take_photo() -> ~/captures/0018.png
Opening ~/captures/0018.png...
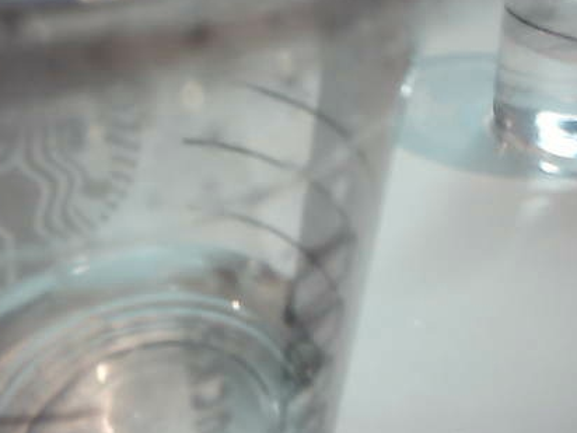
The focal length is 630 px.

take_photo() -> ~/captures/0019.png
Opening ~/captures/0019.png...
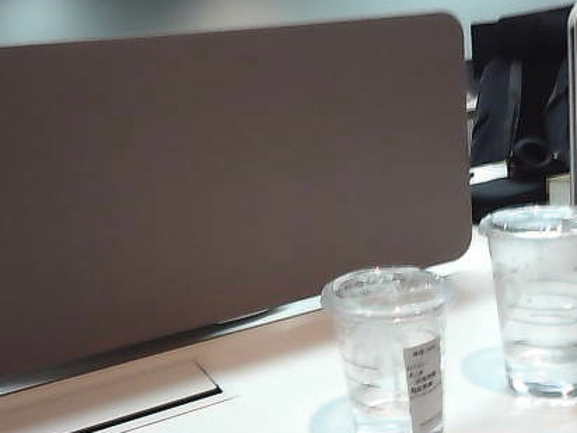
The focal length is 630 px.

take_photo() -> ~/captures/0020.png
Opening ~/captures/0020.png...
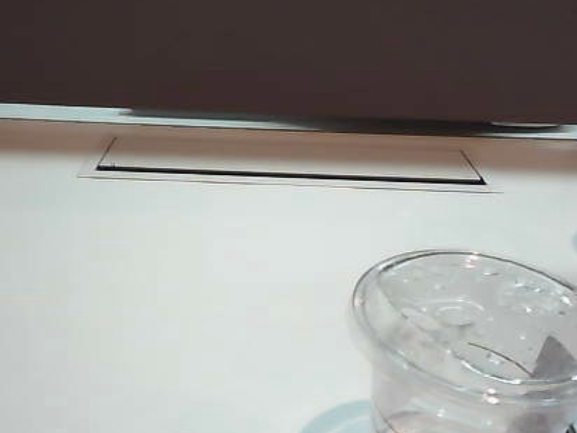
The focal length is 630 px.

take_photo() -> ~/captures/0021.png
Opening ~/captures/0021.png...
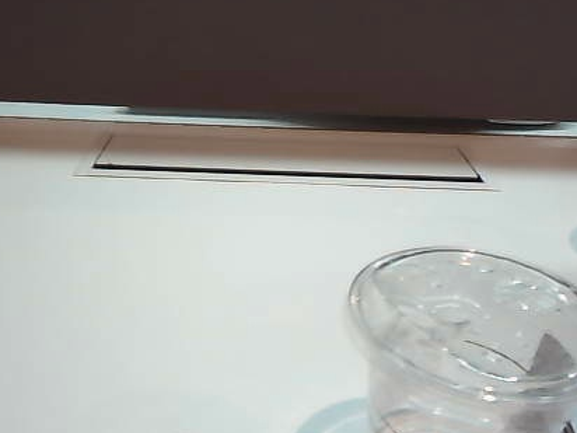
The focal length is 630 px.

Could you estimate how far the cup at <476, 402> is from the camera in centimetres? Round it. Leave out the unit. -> 21
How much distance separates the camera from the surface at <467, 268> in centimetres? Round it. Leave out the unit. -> 27
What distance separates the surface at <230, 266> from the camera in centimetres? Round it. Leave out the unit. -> 48
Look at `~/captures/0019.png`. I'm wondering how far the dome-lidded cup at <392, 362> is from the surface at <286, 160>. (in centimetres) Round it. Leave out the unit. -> 36
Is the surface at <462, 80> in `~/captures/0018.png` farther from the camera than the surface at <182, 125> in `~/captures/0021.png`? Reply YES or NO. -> NO
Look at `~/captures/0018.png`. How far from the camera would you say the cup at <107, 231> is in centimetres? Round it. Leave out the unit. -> 20
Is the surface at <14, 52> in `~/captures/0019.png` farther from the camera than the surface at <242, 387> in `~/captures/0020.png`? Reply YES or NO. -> YES
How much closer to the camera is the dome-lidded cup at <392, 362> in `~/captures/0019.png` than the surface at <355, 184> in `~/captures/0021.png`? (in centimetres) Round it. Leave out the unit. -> 18
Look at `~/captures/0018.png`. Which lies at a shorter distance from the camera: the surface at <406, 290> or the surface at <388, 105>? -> surface at <406, 290>
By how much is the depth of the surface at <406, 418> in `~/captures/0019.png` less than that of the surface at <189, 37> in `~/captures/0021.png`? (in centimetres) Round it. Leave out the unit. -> 25
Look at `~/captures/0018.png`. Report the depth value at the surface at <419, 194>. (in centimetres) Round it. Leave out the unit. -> 21
